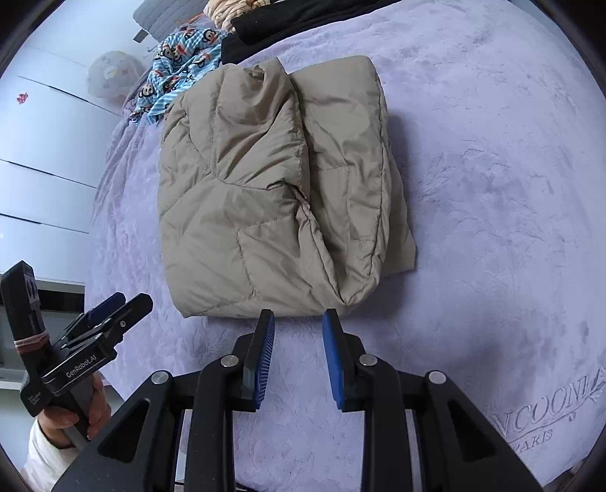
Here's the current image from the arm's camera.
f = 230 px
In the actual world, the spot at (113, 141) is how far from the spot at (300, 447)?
Roughly 121.2 centimetres.
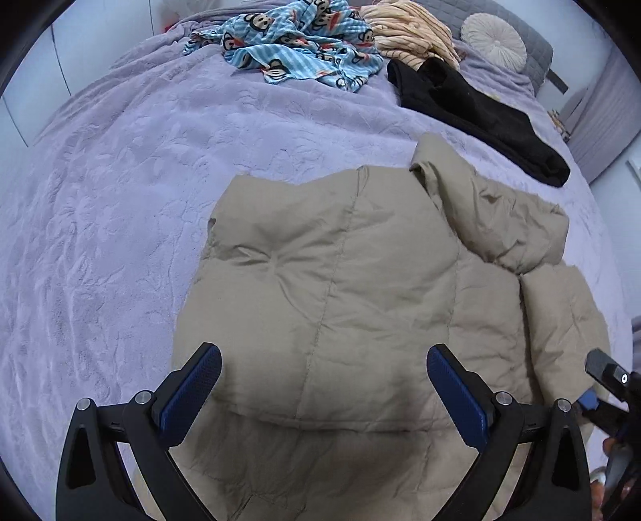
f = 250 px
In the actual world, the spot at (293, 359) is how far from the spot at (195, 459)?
Roughly 10.7 centimetres.
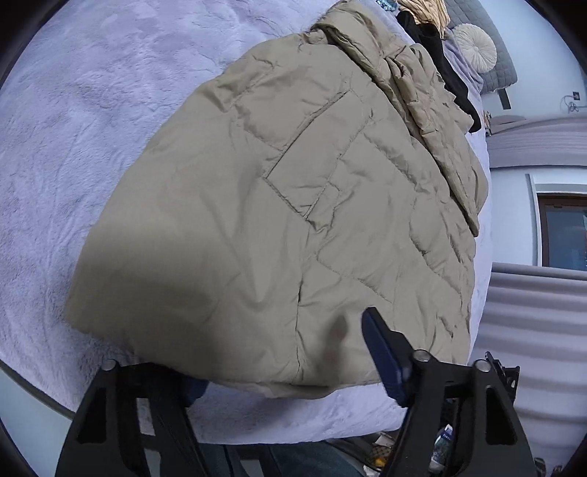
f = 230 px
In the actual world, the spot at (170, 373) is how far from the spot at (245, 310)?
Roughly 4.5 centimetres.
